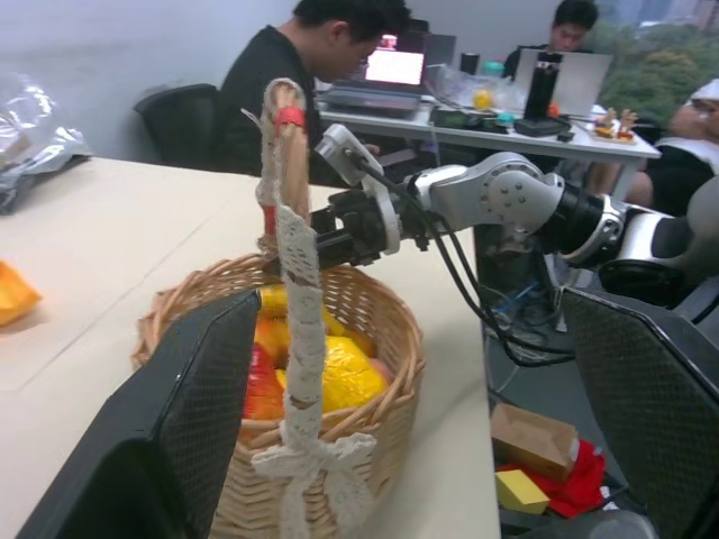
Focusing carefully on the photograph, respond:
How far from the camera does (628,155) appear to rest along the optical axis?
1.145 metres

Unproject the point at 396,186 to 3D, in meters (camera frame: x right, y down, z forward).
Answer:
(0.028, -0.064, 0.339)

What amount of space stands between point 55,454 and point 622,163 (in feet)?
4.337

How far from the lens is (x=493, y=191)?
0.350m

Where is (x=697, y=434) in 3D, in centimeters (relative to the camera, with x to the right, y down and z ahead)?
(4.7, 2.3, 6.1)

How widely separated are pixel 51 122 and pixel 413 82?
3.159 ft

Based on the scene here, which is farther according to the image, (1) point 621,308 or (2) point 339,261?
(2) point 339,261

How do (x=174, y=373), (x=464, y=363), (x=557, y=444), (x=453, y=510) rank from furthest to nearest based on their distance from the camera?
(x=557, y=444), (x=464, y=363), (x=453, y=510), (x=174, y=373)

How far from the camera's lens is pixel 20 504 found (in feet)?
0.891

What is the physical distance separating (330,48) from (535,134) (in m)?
0.587

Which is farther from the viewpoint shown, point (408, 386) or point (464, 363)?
point (464, 363)

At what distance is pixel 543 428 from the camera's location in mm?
995

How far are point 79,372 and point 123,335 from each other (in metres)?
0.051

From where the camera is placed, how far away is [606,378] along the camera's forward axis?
0.082 metres

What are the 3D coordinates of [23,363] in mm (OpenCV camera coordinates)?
(-284, 79, 370)

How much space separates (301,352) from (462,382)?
0.240 meters

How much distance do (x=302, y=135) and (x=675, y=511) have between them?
168mm

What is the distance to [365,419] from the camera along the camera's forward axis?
0.747 ft

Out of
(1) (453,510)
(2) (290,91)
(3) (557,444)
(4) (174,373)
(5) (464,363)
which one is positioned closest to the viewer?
(4) (174,373)

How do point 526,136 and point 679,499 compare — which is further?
point 526,136

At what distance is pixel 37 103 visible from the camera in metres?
0.649

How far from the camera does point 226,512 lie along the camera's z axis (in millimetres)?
240

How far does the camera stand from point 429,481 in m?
0.305
